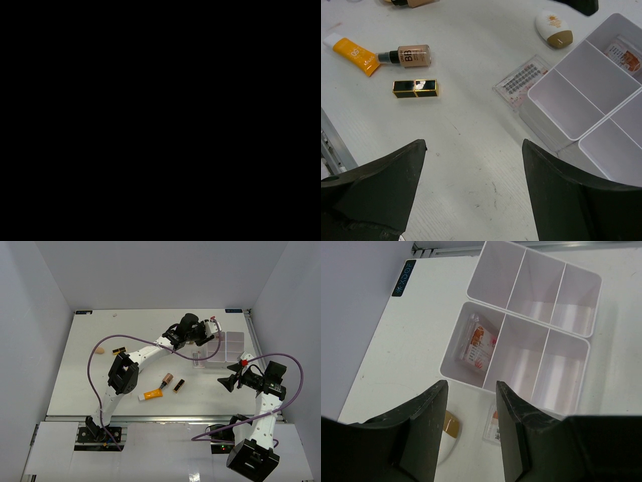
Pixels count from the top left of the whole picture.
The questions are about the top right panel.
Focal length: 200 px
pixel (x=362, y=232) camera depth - 75 millimeters
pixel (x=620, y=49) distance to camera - 262 millimeters
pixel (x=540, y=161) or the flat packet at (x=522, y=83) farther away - the flat packet at (x=522, y=83)
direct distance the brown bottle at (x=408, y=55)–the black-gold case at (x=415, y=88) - 64 millimeters
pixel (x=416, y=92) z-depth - 336 millimeters
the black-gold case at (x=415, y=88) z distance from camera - 334 millimeters
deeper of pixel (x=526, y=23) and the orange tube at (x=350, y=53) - pixel (x=526, y=23)
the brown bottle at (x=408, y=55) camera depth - 346 millimeters
